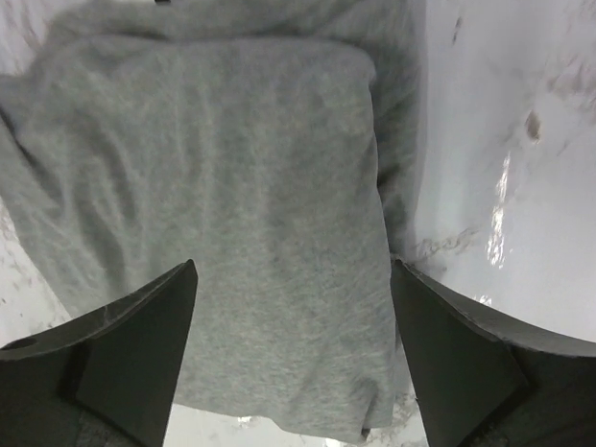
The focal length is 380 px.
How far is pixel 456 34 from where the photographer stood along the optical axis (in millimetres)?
165

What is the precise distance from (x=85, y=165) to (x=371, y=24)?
17.9cm

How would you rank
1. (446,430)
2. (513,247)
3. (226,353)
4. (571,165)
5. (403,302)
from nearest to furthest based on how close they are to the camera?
(446,430) → (403,302) → (571,165) → (513,247) → (226,353)

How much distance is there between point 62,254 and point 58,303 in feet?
0.501

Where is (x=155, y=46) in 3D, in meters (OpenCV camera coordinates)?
(-0.078, -0.097, 0.204)

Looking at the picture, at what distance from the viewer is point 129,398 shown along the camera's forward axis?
0.092 metres

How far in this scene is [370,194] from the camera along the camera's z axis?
18.3cm

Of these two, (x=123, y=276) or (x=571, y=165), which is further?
(x=123, y=276)

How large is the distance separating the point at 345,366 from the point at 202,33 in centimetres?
20.5

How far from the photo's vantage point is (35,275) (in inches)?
14.43

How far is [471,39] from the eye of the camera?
16.4 centimetres

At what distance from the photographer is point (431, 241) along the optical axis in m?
0.203

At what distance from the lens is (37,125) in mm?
225

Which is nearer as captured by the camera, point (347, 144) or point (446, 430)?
point (446, 430)

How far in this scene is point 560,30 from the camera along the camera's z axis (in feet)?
0.496

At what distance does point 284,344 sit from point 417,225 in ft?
0.326

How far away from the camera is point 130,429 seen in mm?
92

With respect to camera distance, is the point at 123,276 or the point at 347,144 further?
the point at 123,276

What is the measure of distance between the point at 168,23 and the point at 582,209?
238 mm

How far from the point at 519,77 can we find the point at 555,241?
0.262 ft

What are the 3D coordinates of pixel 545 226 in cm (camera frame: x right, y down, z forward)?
(12.0, 0.2, 18.0)

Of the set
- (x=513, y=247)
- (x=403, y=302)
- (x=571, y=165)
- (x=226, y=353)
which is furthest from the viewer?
(x=226, y=353)

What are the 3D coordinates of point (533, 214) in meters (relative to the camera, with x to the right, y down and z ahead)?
(0.114, -0.004, 0.180)
